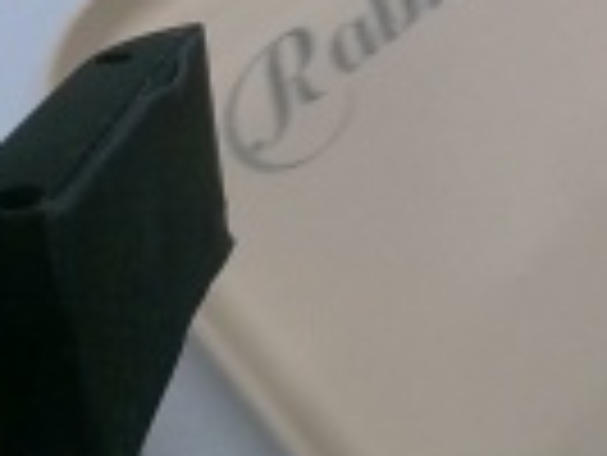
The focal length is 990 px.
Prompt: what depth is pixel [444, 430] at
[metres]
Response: 0.18 metres.

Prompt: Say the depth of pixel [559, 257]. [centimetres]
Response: 19 centimetres.

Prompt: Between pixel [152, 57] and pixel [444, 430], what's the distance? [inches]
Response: 4 inches.

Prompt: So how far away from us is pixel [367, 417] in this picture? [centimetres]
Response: 19 centimetres.

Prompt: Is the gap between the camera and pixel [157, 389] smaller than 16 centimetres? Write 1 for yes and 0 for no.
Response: 1

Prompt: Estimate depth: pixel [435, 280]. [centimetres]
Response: 20 centimetres.

